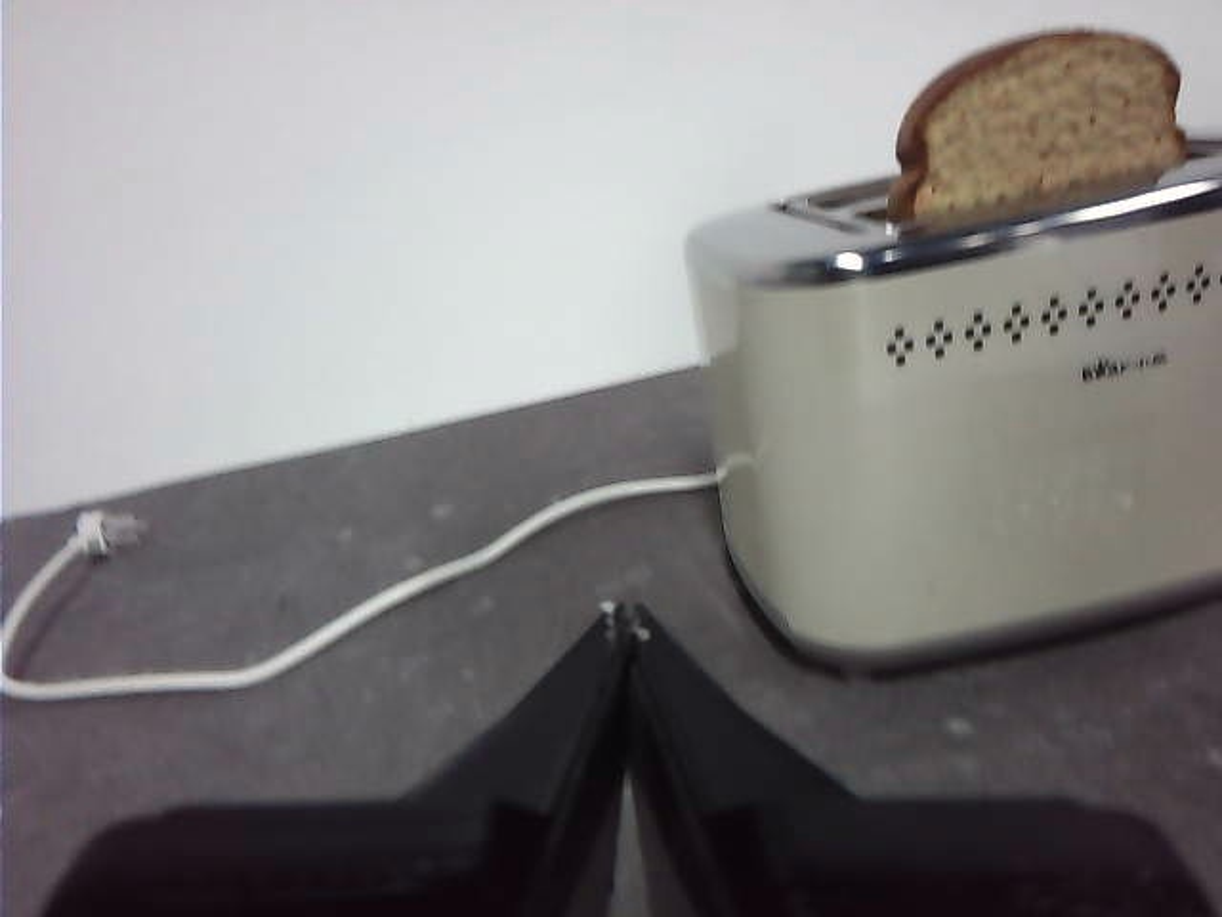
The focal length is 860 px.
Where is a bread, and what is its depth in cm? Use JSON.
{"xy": [1054, 115], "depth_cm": 30.3}
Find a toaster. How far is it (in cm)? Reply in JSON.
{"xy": [969, 415], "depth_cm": 30.3}
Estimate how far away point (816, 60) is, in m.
0.739
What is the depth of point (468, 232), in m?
0.730
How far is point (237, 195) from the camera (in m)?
0.683
